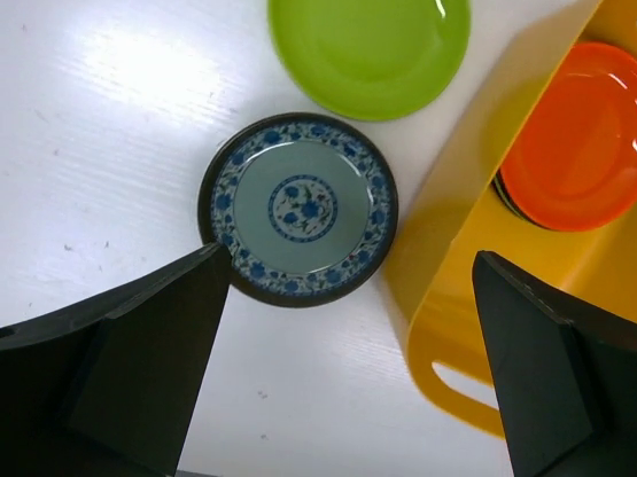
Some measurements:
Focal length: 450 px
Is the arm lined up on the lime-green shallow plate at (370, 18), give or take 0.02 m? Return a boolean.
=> False
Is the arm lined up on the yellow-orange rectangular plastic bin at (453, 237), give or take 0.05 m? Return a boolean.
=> False
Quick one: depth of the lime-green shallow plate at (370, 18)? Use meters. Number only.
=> 0.334
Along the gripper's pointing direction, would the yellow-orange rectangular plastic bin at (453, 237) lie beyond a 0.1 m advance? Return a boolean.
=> False
